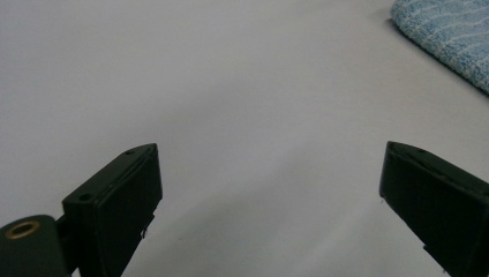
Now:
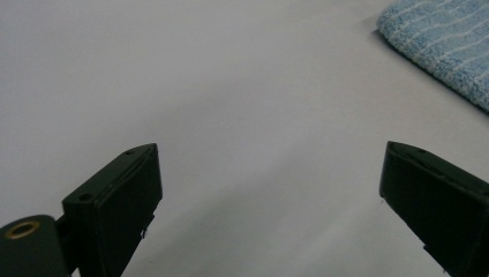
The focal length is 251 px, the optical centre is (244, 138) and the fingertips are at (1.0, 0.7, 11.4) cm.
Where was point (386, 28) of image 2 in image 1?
[397, 16]
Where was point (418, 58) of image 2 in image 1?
[425, 43]
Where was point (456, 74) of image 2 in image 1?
[459, 58]
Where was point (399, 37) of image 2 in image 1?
[409, 24]
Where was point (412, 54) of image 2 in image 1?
[420, 40]
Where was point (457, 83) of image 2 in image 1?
[460, 67]
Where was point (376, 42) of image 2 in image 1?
[388, 28]
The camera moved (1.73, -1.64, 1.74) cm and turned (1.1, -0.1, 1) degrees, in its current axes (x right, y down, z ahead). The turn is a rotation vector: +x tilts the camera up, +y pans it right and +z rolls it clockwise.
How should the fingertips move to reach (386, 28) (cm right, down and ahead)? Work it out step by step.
Same point in image 1: (397, 16)
Lens distortion: small
With the camera's turn undone = (397, 16) rotated by (-1.1, 0.1, -1) degrees = (394, 19)
Parallax in y = 19 - 28 = -9 px, too small to triangulate
Depth by eye ≈ 22.5 cm
Right of the camera ≈ 12.8 cm
Down from the camera ≈ -10.0 cm
Offset = (right, down, depth) - fingertips = (12.8, -10.0, 22.5) - (1.0, 0.7, 11.4) = (11.8, -10.7, 11.1) cm
Between the fingers? no
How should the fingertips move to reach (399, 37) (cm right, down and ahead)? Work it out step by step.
Same point in image 1: (409, 24)
Lens distortion: small
With the camera's turn undone = (409, 24) rotated by (-1.1, 0.1, -1) degrees = (406, 27)
Parallax in y = 27 - 37 = -10 px
Pixels from centre = 27 - 138 = -111 px
Depth = (focal length · move down - pixels from centre · move ahead) / parallax = (251 · (-1.64) - (-111) · 1.74) / (-10) = (-411.64 - (-193.14)) / (-10) = -218.5 / (-10) = 21.9 cm
Right of the camera = (x - centre x) · depth / focal length = (399 - 244) · 21.9 / 251 = 13.5 cm
Down from the camera = (y - centre y) · depth / focal length = (37 - 138) · 21.9 / 251 = -8.8 cm
Offset = (right, down, depth) - fingertips = (13.5, -8.8, 21.9) - (1.0, 0.7, 11.4) = (12.5, -9.5, 10.5) cm
Between the fingers? no
